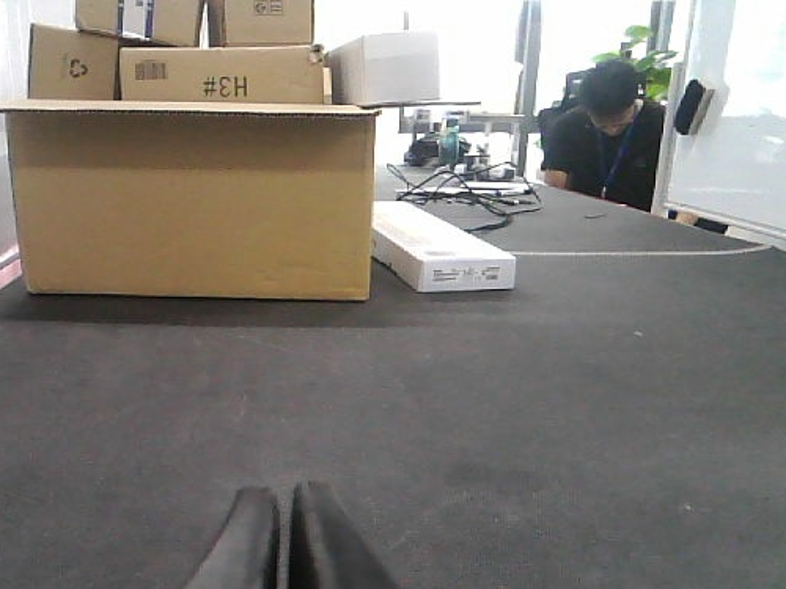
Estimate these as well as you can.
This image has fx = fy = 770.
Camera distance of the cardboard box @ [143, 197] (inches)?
About 37.5 in from the camera.
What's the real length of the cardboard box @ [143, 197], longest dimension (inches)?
About 17.2 in, I think.
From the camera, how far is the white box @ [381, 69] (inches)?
Looks like 33.4 in.
